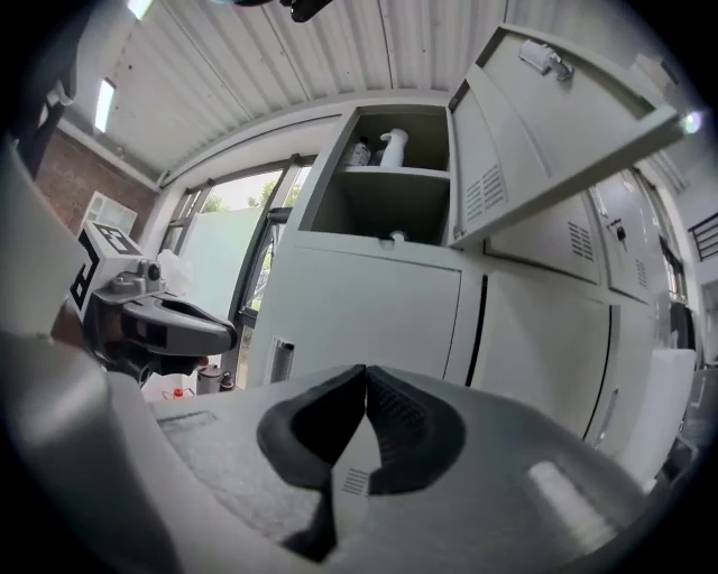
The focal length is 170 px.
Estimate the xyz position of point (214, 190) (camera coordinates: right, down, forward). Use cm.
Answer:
(-204.4, -131.7, 174.8)

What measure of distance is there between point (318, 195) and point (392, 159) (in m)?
0.209

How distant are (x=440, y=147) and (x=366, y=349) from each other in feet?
1.787

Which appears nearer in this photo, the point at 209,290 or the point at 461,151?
the point at 461,151

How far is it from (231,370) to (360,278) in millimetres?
1451

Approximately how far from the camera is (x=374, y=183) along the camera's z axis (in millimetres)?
370

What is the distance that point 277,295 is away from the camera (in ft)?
0.821

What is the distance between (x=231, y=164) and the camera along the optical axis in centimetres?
148.1

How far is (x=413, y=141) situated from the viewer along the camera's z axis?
15.36 inches

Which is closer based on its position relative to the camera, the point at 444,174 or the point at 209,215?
the point at 444,174

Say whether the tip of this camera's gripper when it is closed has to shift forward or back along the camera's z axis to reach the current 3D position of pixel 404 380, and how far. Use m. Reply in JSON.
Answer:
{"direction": "back", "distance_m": 0.022}

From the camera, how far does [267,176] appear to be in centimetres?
146.3

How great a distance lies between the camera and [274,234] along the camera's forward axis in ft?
4.139

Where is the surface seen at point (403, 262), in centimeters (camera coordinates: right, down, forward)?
(5.6, -2.8, 22.0)

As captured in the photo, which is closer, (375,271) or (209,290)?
(375,271)

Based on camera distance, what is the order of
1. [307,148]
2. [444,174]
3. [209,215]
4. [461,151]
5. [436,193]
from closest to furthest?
[461,151], [444,174], [436,193], [307,148], [209,215]

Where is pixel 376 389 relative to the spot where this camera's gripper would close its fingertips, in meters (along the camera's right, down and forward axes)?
(0.016, 0.012, -0.013)

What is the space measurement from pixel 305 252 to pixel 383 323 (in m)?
0.158

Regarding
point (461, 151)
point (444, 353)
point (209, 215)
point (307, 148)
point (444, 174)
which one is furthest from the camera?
point (209, 215)

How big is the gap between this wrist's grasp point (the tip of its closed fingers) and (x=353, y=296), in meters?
0.124

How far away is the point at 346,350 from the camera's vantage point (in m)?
0.211

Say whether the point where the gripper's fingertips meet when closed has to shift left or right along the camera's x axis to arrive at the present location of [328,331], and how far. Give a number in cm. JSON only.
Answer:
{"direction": "left", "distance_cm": 3.7}

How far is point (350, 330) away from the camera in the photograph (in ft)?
0.709

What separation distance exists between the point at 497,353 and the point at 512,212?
0.496ft

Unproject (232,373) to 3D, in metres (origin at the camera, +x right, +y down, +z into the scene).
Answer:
(-0.996, 0.701, 1.040)

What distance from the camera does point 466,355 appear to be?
0.590 feet

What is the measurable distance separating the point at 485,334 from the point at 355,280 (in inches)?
7.00
